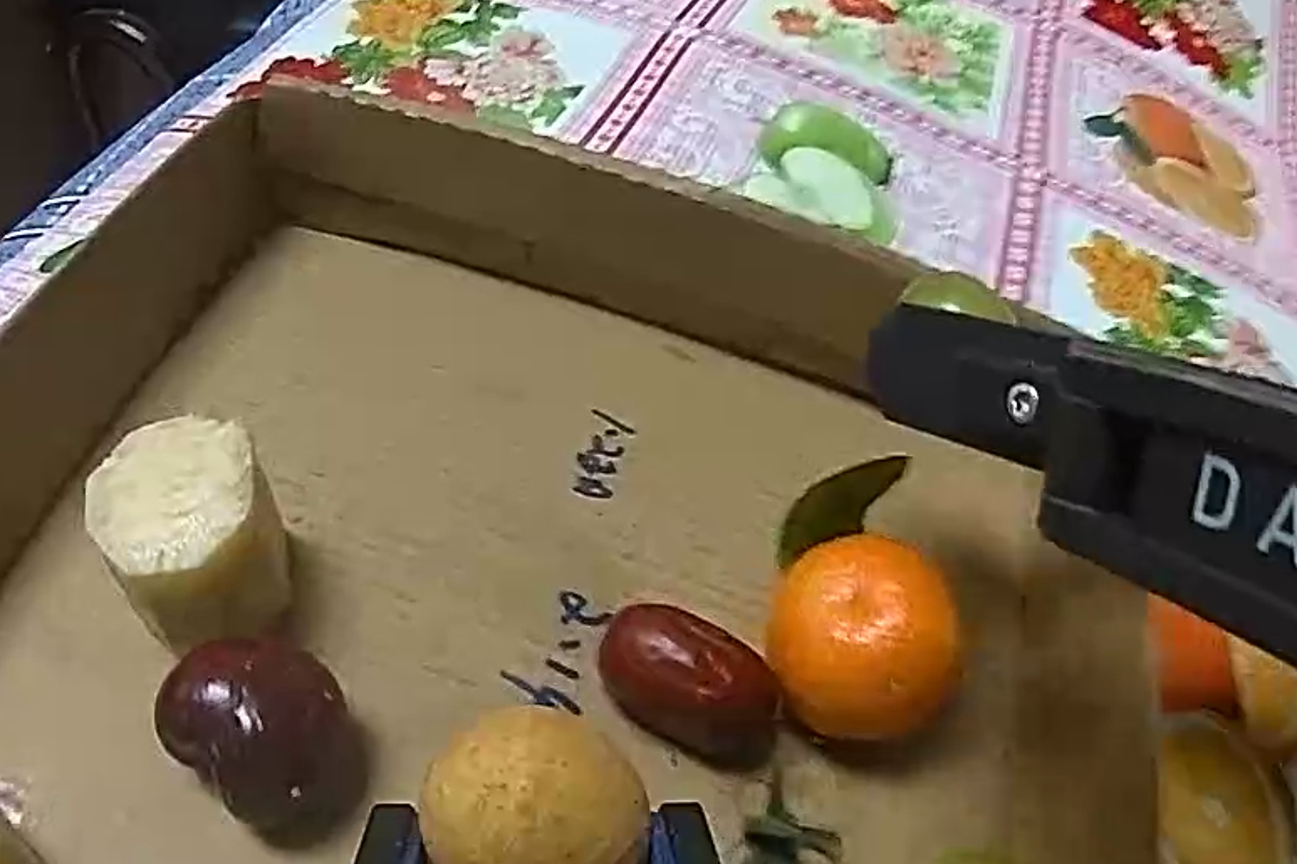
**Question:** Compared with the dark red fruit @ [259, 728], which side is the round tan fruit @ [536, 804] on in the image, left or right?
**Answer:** Right.

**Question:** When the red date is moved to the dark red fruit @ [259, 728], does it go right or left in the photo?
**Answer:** Left.

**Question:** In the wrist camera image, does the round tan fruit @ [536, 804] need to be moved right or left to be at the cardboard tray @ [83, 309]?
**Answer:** Left.

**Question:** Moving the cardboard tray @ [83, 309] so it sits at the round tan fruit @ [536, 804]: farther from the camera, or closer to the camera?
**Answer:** Closer.

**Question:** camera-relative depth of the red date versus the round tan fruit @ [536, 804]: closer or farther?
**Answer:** Farther.

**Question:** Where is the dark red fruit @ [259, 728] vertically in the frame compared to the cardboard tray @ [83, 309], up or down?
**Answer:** Down.

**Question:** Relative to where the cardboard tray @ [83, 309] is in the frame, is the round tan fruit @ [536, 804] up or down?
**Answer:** Down.

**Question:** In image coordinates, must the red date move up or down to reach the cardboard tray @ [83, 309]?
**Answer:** Up.

